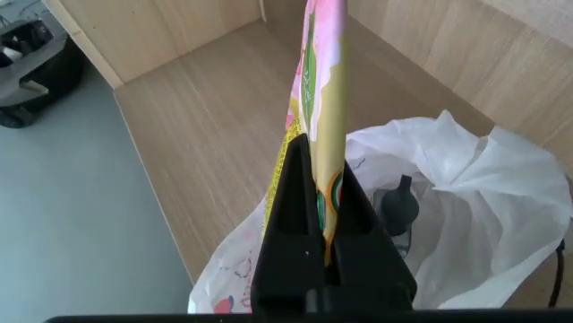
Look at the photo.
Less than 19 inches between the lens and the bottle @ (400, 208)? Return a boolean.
true
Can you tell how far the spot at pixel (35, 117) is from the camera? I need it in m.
1.506 meters
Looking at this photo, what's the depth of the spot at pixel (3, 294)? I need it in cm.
107.0 centimeters
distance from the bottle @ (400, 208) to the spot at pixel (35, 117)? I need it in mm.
1906 millimeters
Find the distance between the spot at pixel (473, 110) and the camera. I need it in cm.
42.2 centimeters
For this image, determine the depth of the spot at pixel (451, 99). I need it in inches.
17.2 inches
